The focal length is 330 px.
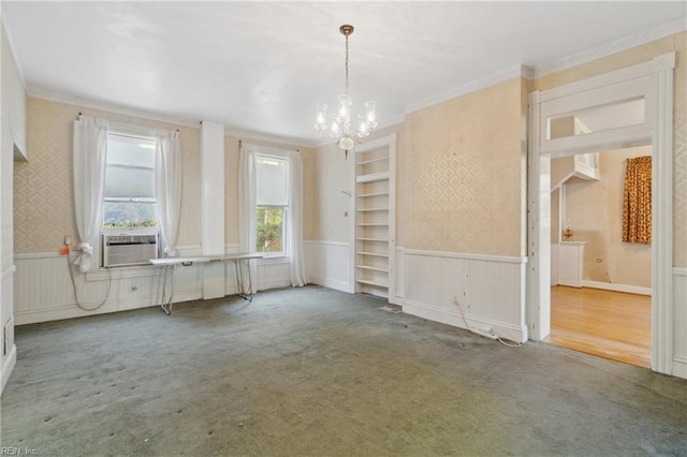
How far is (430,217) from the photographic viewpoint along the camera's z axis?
14.9ft

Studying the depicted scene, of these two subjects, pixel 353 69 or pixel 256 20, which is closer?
pixel 256 20

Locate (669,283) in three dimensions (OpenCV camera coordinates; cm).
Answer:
(276, 47, 284)

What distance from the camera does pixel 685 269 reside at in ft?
9.11

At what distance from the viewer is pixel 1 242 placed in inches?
104

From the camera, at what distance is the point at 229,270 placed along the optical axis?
601 centimetres

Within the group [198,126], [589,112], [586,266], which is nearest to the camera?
[589,112]

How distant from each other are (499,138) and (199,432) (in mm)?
3897

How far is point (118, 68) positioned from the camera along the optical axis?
364cm

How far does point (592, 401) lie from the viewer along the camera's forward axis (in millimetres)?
2420

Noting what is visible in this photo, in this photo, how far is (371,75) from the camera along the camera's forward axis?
3803 mm

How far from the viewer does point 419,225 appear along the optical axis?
469 cm

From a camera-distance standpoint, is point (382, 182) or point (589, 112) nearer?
point (589, 112)

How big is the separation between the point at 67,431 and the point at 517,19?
4.39 m

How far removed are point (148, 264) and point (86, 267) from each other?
789 millimetres

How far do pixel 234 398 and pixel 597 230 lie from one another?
7.40 m

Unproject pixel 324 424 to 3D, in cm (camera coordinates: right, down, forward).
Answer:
(-12, 126, 215)

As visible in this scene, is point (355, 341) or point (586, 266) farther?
point (586, 266)

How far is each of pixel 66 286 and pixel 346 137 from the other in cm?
433

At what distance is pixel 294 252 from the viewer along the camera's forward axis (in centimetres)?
667

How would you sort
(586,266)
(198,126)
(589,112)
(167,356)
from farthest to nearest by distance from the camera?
1. (586,266)
2. (198,126)
3. (589,112)
4. (167,356)

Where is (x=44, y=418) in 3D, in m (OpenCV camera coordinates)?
(-1.96, 1.25, 2.19)

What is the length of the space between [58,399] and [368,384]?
2283 mm
